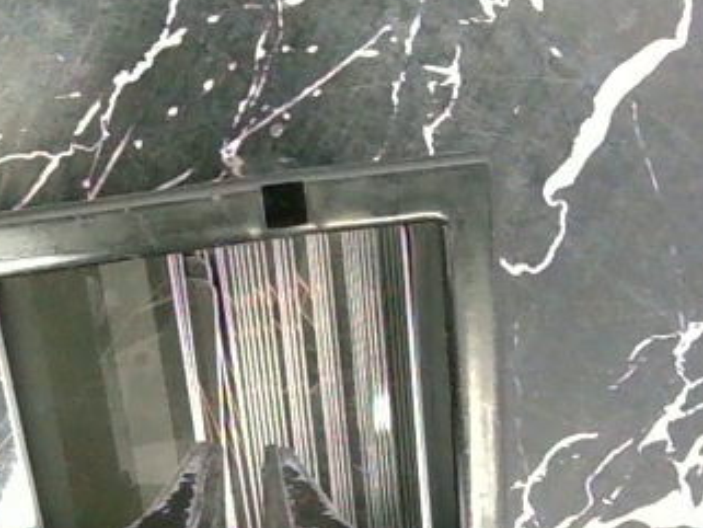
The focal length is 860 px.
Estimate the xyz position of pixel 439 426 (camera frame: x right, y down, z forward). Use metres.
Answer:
(0.016, 0.031, 0.163)

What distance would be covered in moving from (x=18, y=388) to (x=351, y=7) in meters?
0.120

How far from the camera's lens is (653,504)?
251 mm

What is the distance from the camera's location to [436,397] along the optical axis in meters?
0.162

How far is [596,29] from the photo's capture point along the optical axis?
224 millimetres

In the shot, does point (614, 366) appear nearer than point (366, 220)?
No

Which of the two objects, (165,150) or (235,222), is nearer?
(235,222)

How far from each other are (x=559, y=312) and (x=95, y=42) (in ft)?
0.446

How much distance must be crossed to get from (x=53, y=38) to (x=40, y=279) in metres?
0.056

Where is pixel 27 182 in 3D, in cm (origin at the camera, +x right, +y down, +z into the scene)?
(-7.8, -2.0, 20.3)

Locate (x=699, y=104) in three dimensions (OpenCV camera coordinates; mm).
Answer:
(87, -40, 232)

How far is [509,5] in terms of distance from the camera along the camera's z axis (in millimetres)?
219

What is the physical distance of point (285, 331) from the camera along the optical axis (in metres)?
0.194

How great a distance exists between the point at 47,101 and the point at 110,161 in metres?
0.020

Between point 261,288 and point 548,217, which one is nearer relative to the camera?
point 261,288

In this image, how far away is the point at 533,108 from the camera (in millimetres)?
224

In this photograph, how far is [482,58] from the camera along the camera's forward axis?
0.720 ft

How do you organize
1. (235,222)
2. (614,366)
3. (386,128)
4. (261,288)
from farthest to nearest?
(614,366), (386,128), (261,288), (235,222)

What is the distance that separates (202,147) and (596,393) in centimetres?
12.5

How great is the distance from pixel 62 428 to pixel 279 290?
0.063m

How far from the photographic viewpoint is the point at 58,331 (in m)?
0.194

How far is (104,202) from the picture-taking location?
0.134 m

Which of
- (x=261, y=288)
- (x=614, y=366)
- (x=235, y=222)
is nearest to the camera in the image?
(x=235, y=222)
